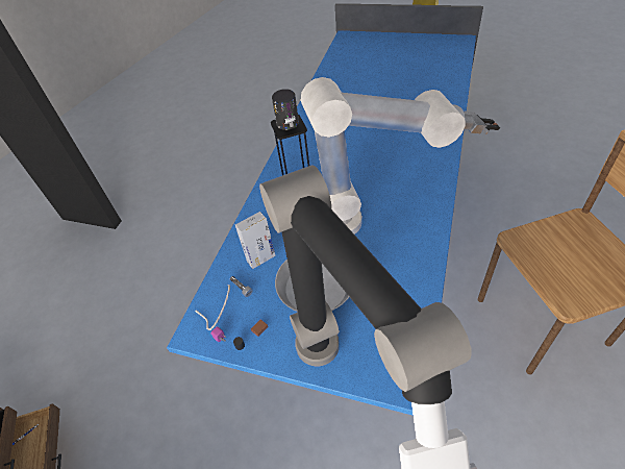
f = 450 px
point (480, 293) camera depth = 2.1 metres.
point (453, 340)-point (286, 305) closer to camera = Point (453, 340).
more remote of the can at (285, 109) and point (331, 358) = The can at (285, 109).
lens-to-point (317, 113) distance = 1.1 metres.
